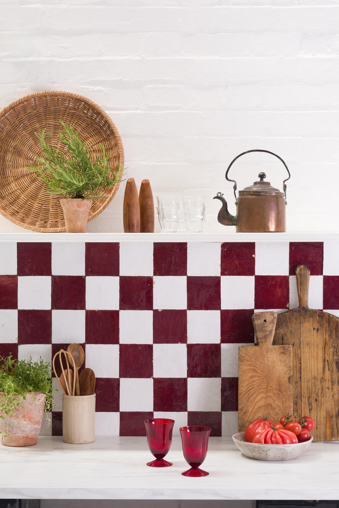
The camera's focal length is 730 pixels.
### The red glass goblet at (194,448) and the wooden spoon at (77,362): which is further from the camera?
The wooden spoon

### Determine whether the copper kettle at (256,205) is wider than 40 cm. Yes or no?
No

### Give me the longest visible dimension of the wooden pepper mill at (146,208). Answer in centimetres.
15 cm

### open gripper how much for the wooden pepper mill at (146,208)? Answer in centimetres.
4 cm

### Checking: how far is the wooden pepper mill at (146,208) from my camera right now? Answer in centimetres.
214 cm

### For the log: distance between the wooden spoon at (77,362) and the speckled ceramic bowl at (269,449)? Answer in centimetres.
63 cm

